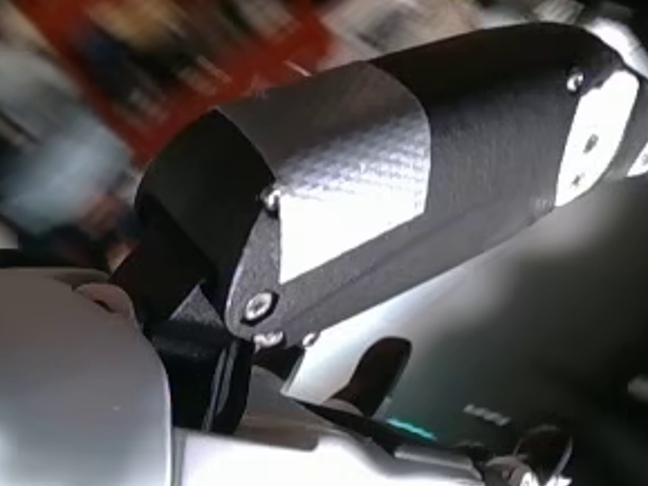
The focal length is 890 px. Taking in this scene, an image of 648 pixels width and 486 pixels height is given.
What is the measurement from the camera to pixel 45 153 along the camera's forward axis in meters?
1.88

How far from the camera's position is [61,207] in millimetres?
1963

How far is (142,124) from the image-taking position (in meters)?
1.60

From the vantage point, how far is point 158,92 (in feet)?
5.56

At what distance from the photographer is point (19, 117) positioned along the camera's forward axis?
1843 mm

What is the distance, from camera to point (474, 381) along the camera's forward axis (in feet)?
16.70

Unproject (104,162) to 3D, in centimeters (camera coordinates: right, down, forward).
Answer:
(-46.9, -17.6, 191.5)

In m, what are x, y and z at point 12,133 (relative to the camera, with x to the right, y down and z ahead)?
(-0.640, -0.229, 1.845)

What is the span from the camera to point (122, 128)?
154.8 centimetres

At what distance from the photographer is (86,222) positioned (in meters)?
2.01

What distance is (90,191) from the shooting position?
1.95 m
